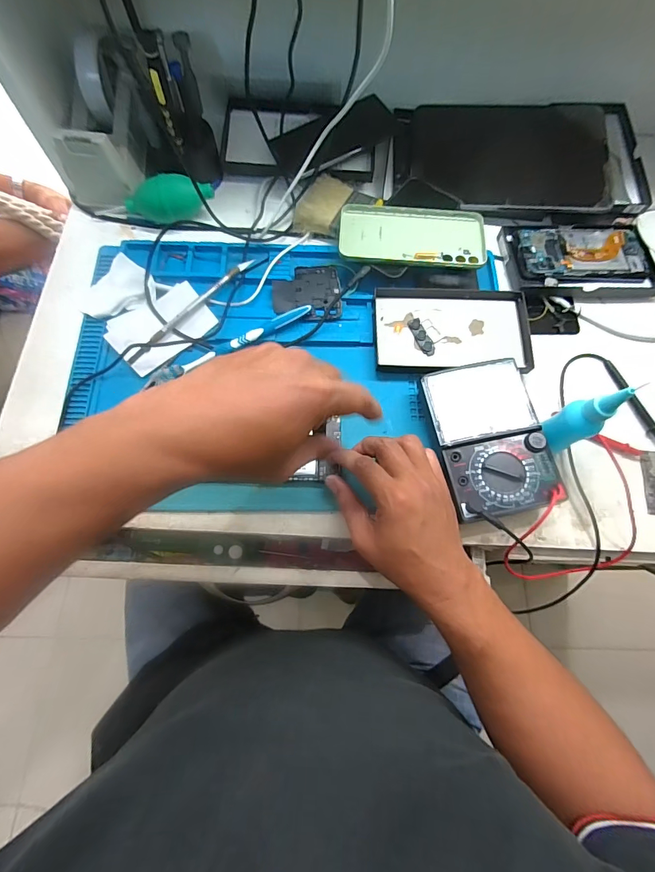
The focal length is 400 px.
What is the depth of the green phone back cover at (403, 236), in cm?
46.2
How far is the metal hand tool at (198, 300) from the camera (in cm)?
45.0
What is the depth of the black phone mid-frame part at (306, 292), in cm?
45.8
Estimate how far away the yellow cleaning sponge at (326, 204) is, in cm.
49.4
